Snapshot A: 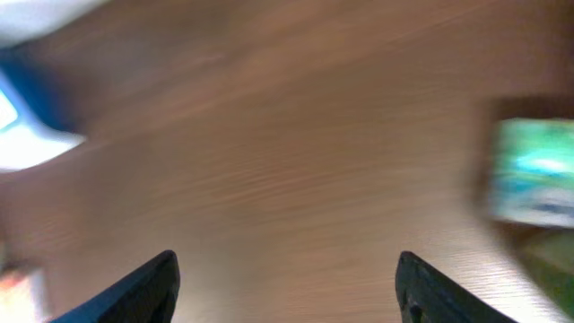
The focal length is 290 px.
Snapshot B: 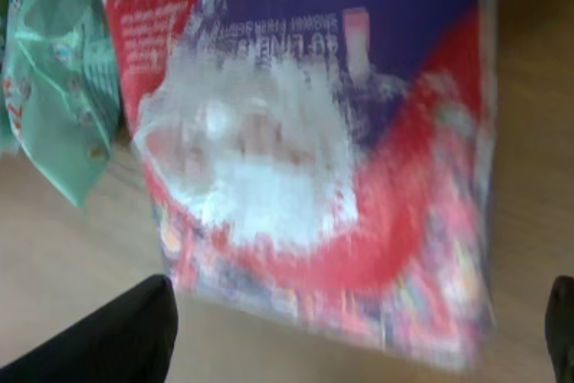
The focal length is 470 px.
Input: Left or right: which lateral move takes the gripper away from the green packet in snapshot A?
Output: left
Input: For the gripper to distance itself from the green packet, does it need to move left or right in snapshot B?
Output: right
